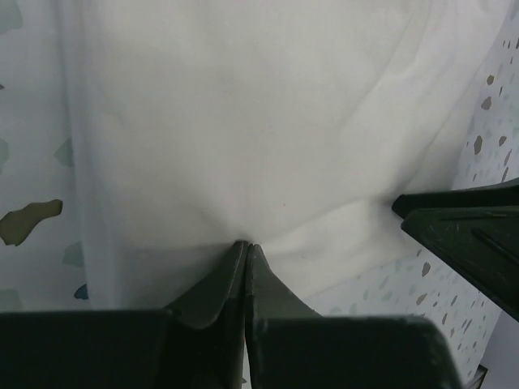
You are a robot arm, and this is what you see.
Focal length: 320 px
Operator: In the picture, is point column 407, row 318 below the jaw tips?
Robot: Yes
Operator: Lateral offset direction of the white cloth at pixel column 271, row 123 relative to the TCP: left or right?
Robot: Right
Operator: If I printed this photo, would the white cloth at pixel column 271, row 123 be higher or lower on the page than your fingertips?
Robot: Higher
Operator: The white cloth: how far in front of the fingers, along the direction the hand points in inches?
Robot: 1.5 inches
